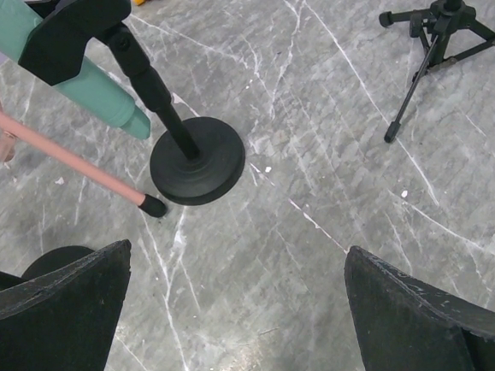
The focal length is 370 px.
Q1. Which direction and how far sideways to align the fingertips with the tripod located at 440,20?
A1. right 18.0 cm

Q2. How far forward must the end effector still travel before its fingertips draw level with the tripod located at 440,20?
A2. 27.3 cm

